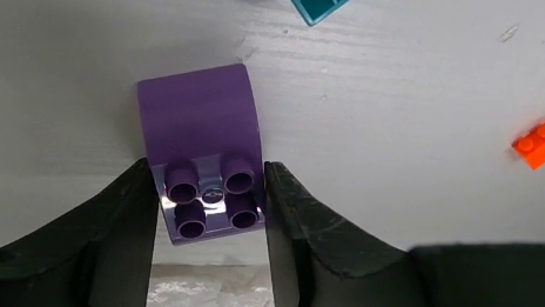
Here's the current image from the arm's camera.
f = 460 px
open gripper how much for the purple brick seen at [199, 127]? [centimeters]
3.2cm
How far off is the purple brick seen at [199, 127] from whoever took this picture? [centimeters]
12.7cm
